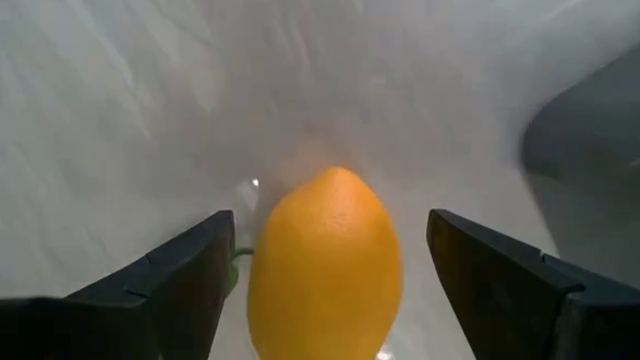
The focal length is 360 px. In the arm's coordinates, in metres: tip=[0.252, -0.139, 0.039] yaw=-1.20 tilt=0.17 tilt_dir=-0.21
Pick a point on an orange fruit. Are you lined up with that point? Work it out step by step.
Orange fruit: pixel (324, 262)
Going straight down, the gripper lands at: (332, 212)
Offset right in the picture ≈ -0.004 m
Offset up in the picture ≈ -0.015 m
Picture right, in the arm's axes = (cos(yaw), sin(yaw)) = (cos(-1.20), sin(-1.20)) = (0.362, -0.932)
Picture up, in the arm's axes = (-sin(yaw), cos(yaw)) = (0.932, 0.362)
Move = offset right × picture right + offset up × picture up = -0.004 × (0.362, -0.932) + (-0.015) × (0.932, 0.362) = (-0.015, -0.002) m
Goal = tip + move = (0.252, -0.139) + (-0.015, -0.002) = (0.237, -0.141) m
Distance to move = √((-0.015)² + (-0.002)²) = 0.015 m
Lined up (within 0.02 m)? 0.015 < 0.02, so yes
